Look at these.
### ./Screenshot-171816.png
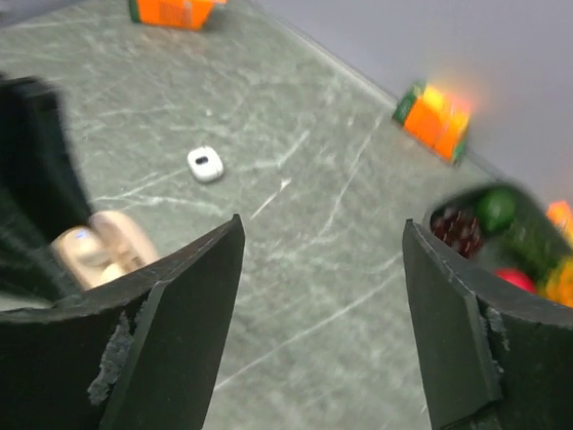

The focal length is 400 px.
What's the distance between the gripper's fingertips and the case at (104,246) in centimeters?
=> 14.6
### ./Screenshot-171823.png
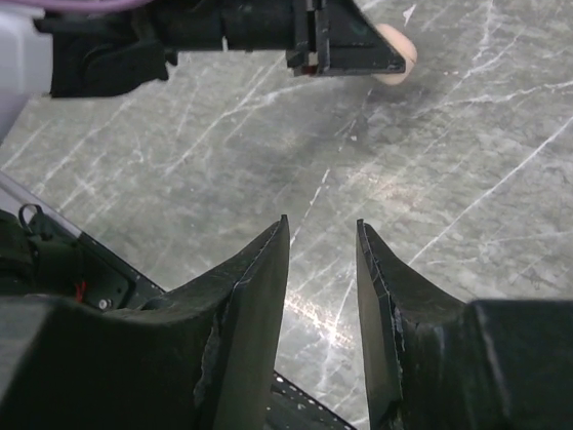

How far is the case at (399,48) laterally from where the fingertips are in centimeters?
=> right by 6.2
